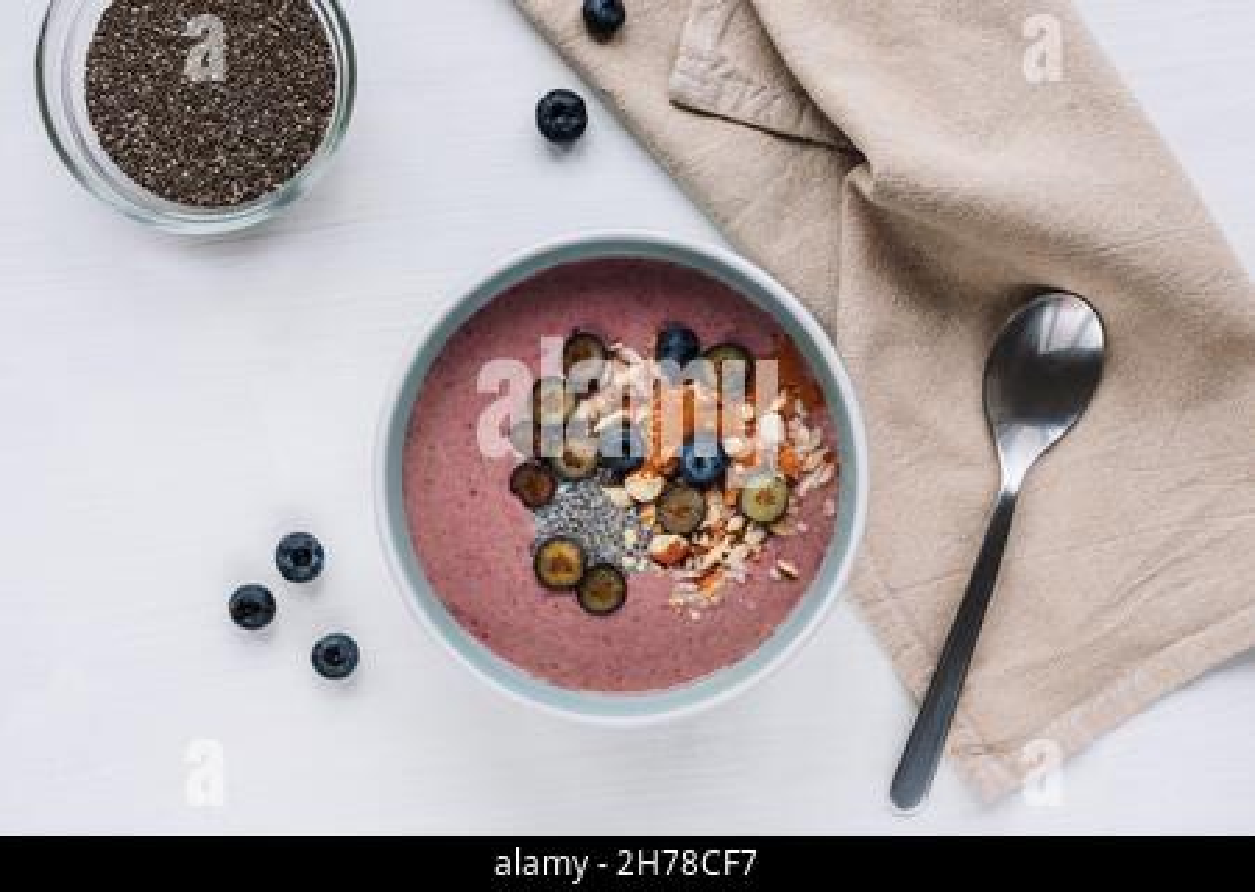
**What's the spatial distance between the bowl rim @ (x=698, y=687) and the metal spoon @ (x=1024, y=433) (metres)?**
0.132 m

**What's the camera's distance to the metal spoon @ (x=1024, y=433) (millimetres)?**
747 mm

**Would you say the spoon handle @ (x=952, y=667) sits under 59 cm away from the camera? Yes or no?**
no

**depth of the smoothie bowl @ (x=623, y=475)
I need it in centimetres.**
73.3 cm

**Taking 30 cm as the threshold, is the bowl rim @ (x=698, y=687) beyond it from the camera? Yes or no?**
yes

